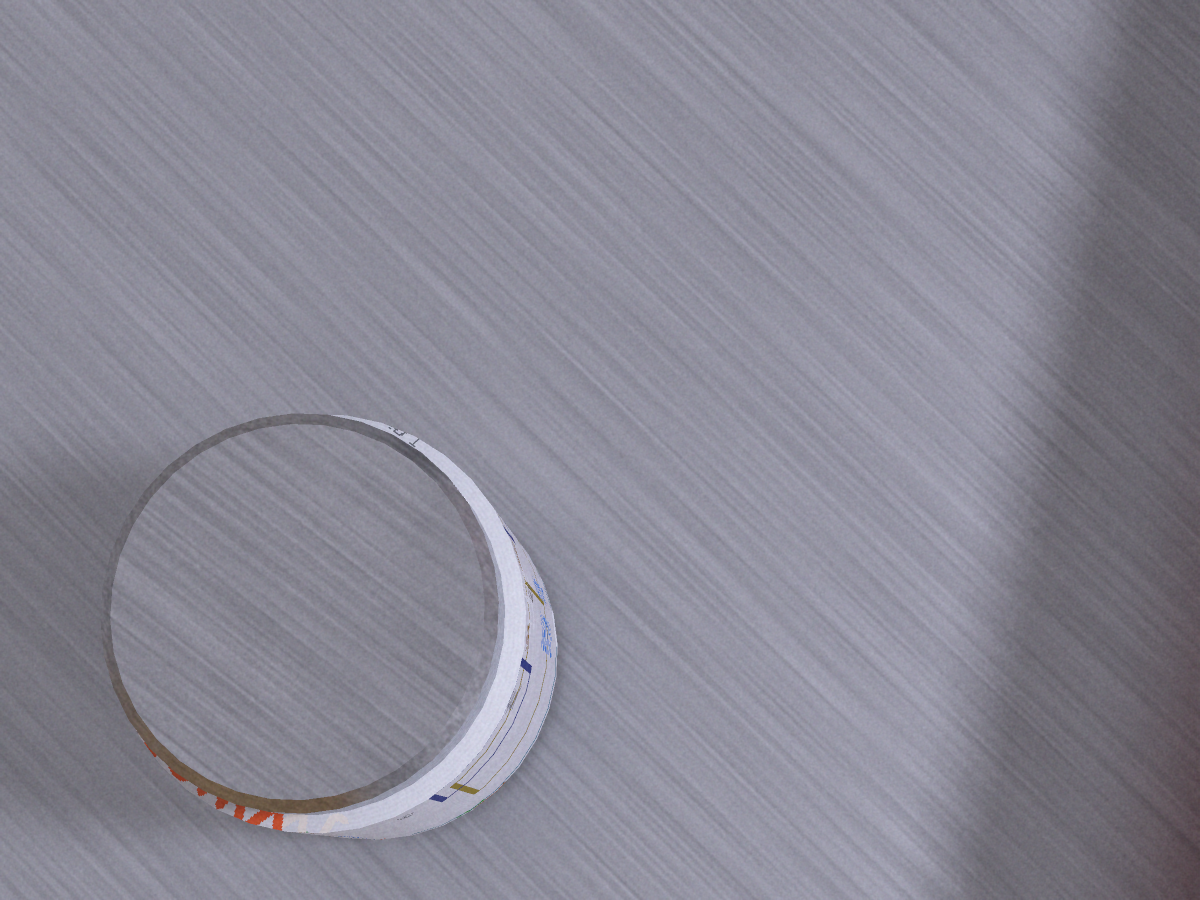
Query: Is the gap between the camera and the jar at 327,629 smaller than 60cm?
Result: Yes
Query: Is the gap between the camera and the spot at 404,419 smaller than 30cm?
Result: No
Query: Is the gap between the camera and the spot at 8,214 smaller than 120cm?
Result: Yes
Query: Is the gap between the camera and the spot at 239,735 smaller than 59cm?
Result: Yes
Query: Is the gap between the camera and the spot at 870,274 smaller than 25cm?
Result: No
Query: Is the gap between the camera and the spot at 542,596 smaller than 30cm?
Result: No
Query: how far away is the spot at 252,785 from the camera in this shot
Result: 45.9cm
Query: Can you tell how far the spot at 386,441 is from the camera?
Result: 46.6cm
